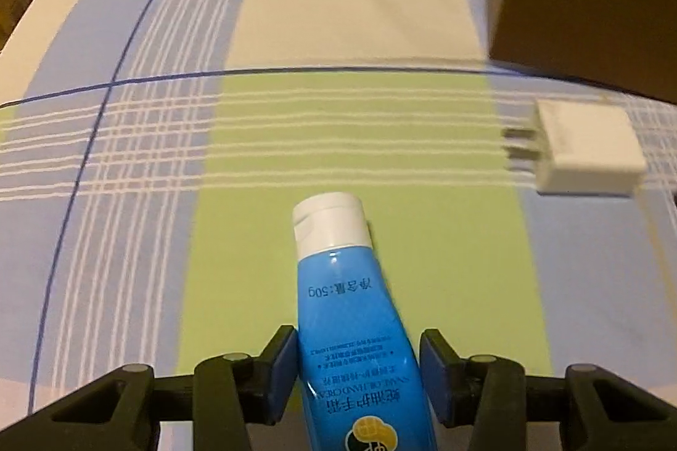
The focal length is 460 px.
Prompt: Tap the tube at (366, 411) on its left side, camera view. Does the tube end up closer or farther, relative to the white square block at (589, 147)?
Response: Closer

Prompt: If the tube's image x-coordinate (increasing rightward) were mistakenly reported using the white square block at (589, 147)'s, would the value be too large or too small?
Response: Too large

Prompt: If the robot collected items in top-down order as shown in the photo, which of the tube or the white square block at (589, 147) would be collected later?
Response: The tube

